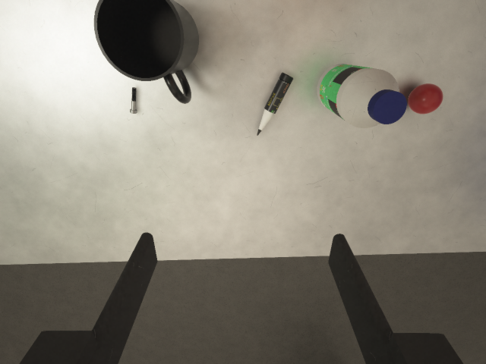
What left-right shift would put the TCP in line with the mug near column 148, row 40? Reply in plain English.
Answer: Roughly 12.3 cm left.
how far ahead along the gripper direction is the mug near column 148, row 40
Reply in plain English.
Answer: 28.8 cm ahead.
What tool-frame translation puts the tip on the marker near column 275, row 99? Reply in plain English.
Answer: Estimate: 4.3 cm right, 2.2 cm up and 27.3 cm forward.
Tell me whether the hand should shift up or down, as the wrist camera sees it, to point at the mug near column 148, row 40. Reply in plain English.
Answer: Go up to aim at the mug near column 148, row 40.
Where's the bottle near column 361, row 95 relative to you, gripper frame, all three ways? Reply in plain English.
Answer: It needs 11.7 cm right, 4.7 cm up and 17.0 cm forward.
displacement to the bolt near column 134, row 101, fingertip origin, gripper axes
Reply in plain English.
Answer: Go 15.4 cm left, 1.8 cm up and 28.2 cm forward.
